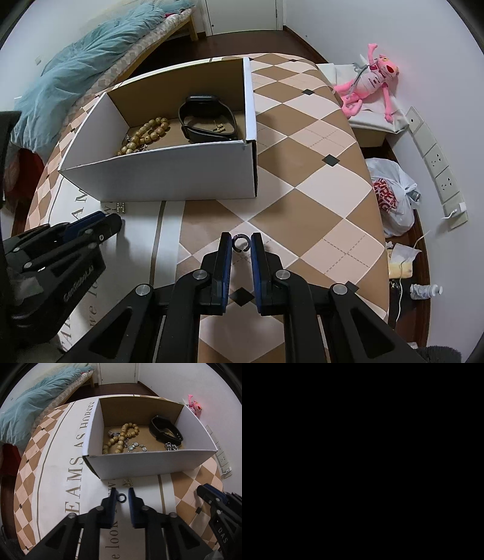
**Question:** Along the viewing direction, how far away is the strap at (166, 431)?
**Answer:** 179 millimetres

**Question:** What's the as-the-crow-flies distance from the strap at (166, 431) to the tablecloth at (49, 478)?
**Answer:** 258 millimetres

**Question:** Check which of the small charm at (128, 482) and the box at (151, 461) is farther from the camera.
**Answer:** the small charm

